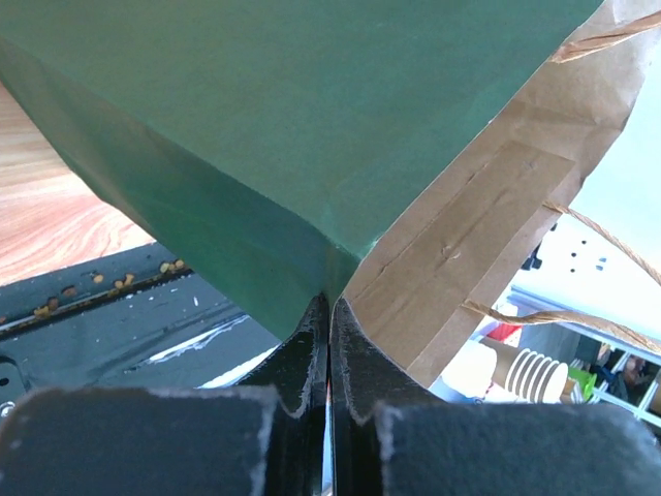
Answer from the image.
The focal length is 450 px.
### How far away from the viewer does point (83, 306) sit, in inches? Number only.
13.3

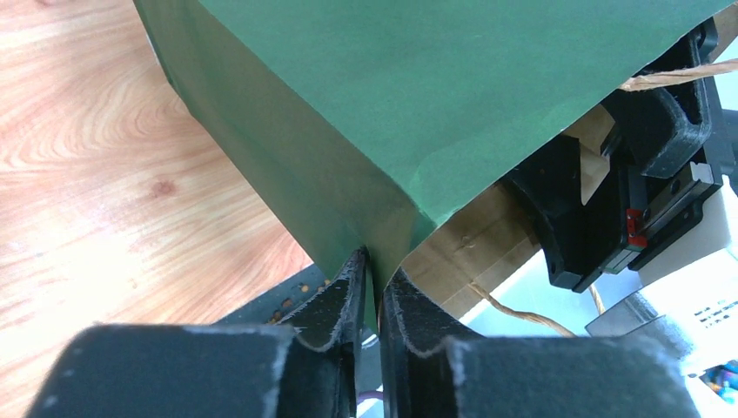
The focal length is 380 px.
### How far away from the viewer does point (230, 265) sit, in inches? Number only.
12.5

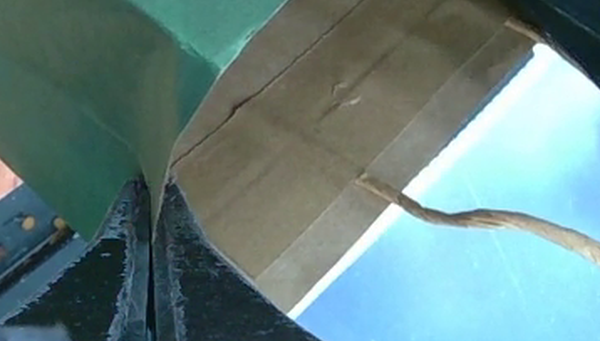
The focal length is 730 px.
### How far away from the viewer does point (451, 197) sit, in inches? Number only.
20.5

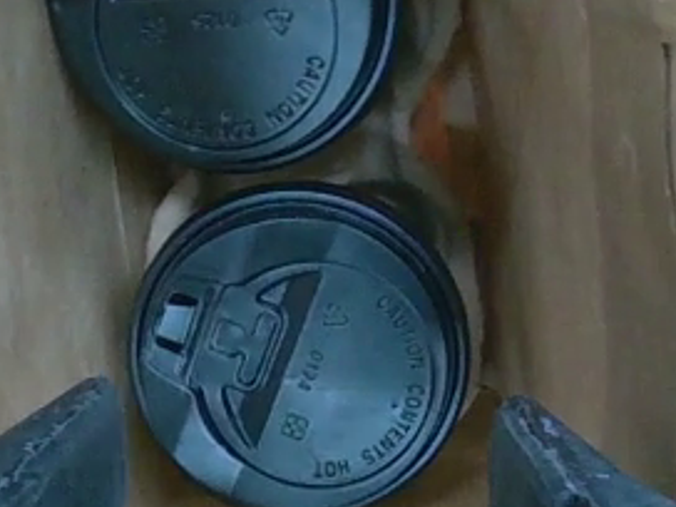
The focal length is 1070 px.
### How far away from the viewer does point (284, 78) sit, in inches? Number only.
8.1

